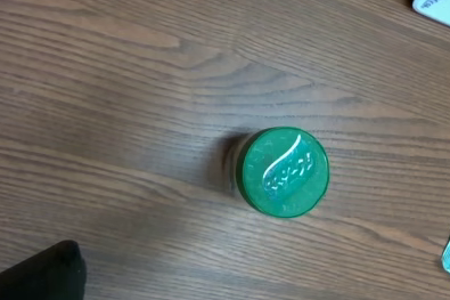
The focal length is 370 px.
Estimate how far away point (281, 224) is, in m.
0.345
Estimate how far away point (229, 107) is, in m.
0.340
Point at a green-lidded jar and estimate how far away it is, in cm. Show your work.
Location: (280, 165)
Edges: (279, 127), (279, 217)
Span in the image = 217 − 127 = 90 px
True span ≈ 6.3 cm
Depth = focal length × true span ÷ span in the image = 370 × 6.3 ÷ 90 = 25.9 cm
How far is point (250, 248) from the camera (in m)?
0.336
